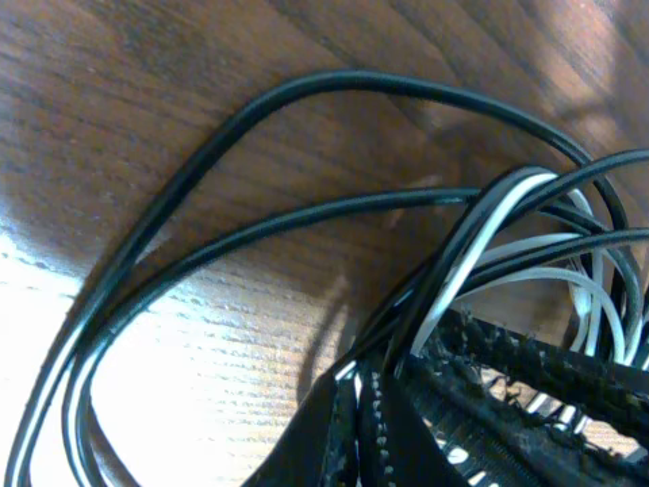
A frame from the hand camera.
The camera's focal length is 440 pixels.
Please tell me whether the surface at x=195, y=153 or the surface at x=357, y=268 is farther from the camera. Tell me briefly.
The surface at x=357, y=268 lies farther out.
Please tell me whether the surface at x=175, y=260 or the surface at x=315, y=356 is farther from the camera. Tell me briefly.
The surface at x=315, y=356 lies farther out.
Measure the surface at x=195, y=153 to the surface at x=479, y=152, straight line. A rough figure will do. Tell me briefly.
It comes to 70 millimetres.
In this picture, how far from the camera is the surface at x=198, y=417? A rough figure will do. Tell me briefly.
That's 115 millimetres.
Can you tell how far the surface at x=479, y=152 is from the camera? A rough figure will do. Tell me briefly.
Close to 112 millimetres.
